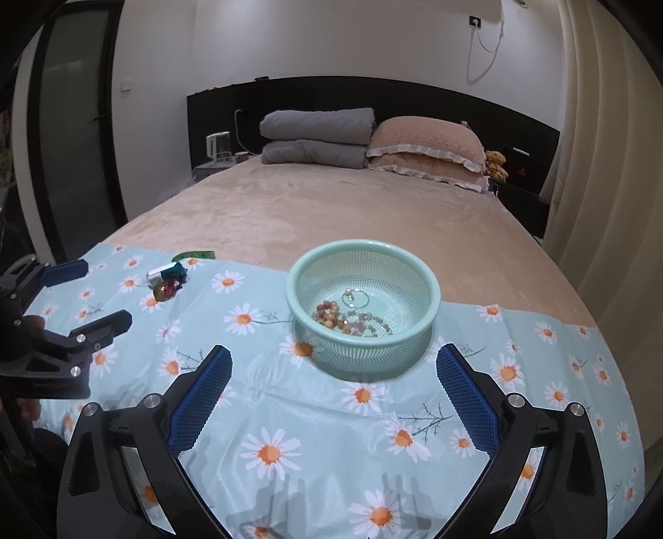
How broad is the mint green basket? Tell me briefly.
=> It measures about 186 millimetres.
